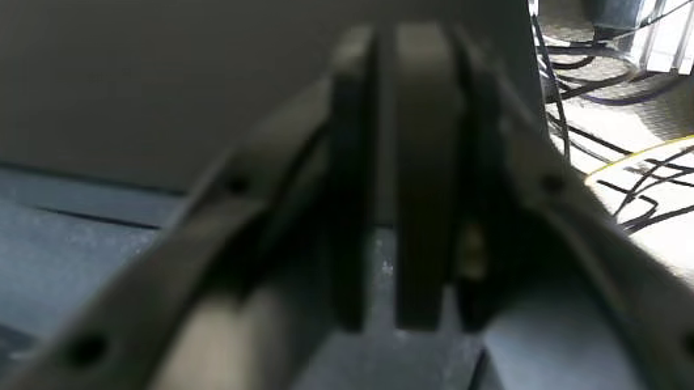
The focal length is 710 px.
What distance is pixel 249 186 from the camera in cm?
8.8

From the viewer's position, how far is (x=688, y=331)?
2.50 inches

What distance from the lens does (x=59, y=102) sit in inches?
9.75

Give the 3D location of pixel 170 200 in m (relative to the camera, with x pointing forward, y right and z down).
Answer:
(0.221, -0.053, 0.001)

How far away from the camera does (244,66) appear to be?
274 millimetres

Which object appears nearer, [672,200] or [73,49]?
[73,49]

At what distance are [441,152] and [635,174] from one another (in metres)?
0.748

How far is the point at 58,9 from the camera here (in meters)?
0.291

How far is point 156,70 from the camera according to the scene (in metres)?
0.267

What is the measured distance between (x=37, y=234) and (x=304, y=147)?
0.572 feet

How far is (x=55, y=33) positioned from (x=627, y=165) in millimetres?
648

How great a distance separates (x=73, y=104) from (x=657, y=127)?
2.098ft

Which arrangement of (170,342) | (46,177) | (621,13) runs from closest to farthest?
(170,342)
(46,177)
(621,13)

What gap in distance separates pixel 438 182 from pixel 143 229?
0.513 feet

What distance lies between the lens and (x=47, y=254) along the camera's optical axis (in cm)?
24.6

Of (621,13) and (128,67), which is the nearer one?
(128,67)

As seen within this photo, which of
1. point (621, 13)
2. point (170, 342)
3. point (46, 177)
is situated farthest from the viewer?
point (621, 13)

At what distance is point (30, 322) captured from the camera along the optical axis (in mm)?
272

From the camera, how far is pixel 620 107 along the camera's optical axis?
0.720 metres

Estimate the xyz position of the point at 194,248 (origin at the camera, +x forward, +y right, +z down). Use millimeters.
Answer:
(77, -16, 5)

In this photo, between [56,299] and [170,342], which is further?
[56,299]

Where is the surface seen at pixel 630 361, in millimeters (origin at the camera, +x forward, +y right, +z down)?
(63, 25, 15)

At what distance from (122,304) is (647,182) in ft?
2.601
